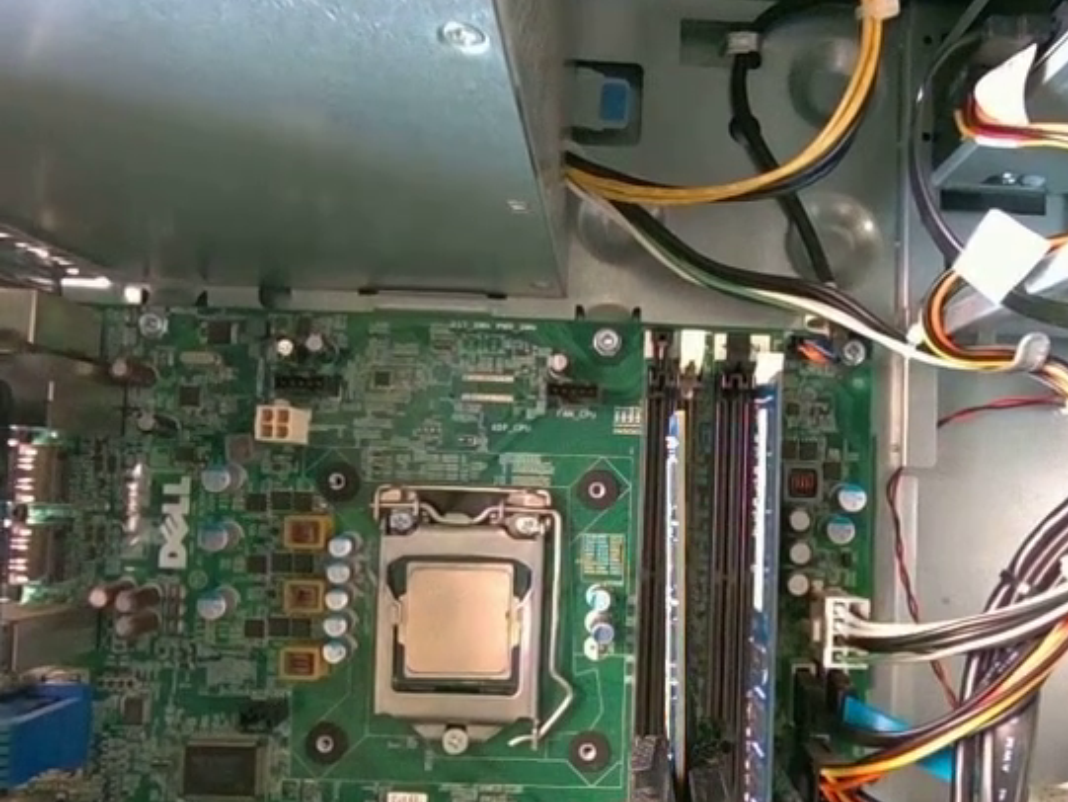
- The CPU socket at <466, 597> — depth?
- Its depth is about 22.0cm.
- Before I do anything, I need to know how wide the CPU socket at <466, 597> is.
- 4.9cm wide.
